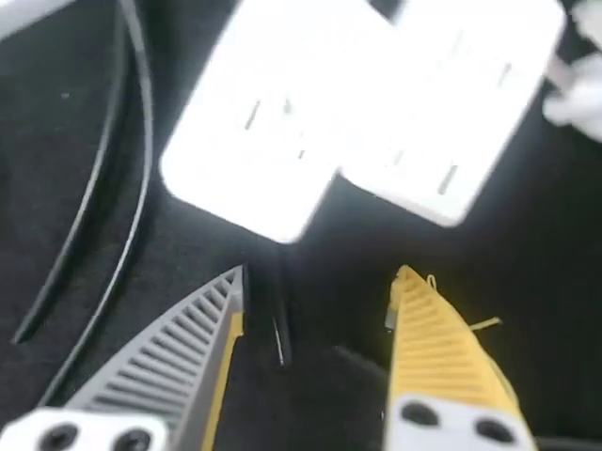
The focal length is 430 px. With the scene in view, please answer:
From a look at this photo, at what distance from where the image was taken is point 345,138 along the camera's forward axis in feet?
0.280

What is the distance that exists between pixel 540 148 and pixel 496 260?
0.032 meters

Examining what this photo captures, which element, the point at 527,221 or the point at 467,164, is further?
the point at 527,221

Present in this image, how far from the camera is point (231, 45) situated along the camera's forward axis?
0.253 ft

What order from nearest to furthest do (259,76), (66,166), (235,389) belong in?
(259,76) < (66,166) < (235,389)

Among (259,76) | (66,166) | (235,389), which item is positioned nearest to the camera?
(259,76)

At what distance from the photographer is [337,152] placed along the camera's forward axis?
0.282ft

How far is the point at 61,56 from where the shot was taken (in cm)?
9.9

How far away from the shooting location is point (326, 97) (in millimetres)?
82

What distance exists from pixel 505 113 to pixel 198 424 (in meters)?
0.086

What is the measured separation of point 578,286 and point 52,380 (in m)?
0.154

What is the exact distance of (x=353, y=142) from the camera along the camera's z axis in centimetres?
8.6

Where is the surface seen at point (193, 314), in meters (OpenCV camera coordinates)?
(-0.023, 0.023, 0.104)

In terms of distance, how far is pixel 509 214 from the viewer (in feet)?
0.379

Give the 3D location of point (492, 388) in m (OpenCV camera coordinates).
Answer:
(0.039, 0.032, 0.082)

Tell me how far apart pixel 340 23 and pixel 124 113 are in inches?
2.16

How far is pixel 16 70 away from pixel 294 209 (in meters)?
0.074

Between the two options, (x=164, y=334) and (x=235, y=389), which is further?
(x=235, y=389)

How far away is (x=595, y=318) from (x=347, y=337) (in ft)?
0.241

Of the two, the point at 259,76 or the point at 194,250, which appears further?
the point at 194,250

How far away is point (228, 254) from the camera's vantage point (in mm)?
116

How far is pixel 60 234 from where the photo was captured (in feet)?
0.366

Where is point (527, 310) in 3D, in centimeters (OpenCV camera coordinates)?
(6.8, 2.6, 12.4)
